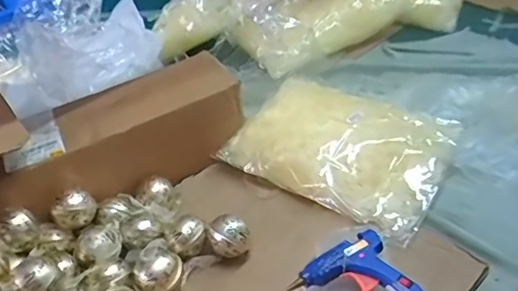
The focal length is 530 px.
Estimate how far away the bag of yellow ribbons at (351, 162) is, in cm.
75.5
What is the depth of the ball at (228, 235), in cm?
65.6
